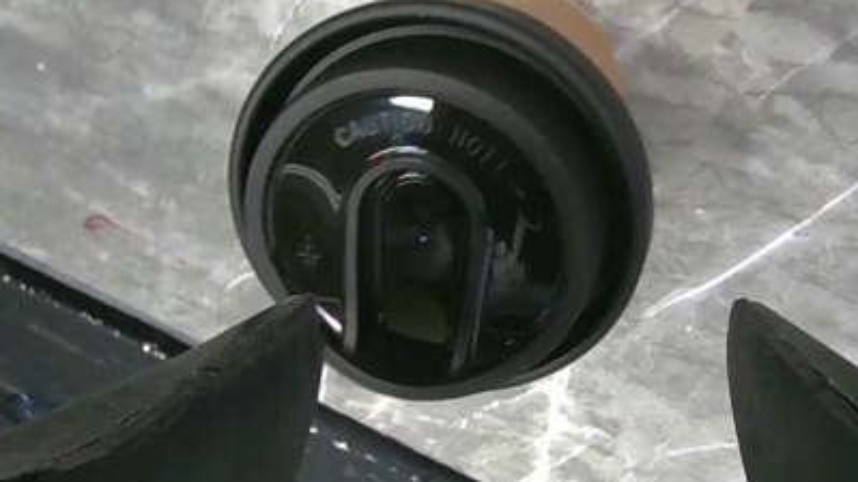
Prompt: lateral offset of the black lid from the end effector's fingertips.
Response: Left 1.5 centimeters.

Prompt: How far ahead of the fingertips, along the gripper's axis, is the black lid?
Response: Approx. 2.6 centimeters.

